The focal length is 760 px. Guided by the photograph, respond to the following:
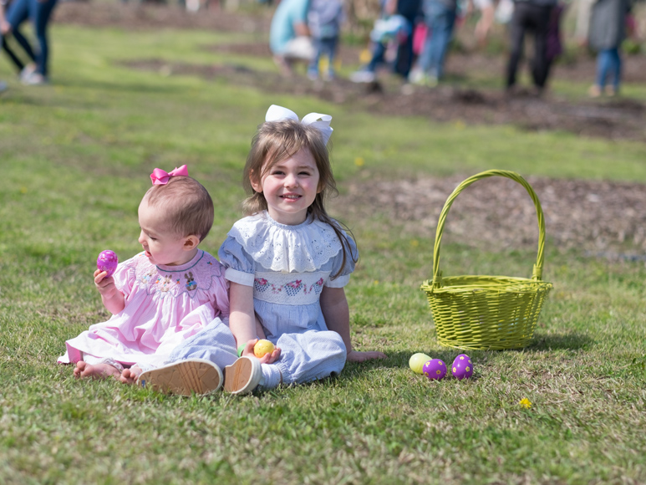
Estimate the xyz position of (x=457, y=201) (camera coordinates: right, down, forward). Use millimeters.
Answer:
(1368, -412, 7658)

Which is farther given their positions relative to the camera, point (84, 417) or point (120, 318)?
point (120, 318)

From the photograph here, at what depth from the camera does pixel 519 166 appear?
9399 mm

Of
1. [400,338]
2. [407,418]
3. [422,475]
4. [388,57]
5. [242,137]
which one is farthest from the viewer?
[388,57]

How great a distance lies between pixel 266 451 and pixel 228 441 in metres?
0.15

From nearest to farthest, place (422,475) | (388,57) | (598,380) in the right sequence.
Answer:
(422,475), (598,380), (388,57)

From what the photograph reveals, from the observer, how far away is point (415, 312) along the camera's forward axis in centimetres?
483

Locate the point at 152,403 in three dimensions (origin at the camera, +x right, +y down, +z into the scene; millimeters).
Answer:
(-671, 634, 2990)

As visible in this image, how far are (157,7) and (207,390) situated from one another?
33351 mm

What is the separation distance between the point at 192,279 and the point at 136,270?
0.27 m

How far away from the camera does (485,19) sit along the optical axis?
22.7 meters

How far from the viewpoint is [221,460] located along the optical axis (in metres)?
2.54

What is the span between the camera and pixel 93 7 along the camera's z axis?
29.3 m

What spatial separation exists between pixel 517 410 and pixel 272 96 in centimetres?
1181

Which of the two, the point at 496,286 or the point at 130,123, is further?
the point at 130,123

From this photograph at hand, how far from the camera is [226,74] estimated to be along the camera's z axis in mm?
17108

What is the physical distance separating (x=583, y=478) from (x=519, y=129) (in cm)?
1036

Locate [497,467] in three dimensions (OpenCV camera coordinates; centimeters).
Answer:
(61, 78, 261)

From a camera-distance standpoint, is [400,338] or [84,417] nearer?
[84,417]

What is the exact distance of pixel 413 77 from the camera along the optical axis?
18102 millimetres

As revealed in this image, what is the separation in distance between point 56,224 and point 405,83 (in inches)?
483

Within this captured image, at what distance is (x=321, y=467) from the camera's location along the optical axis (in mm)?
2532

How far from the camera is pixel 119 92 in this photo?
13.2 m
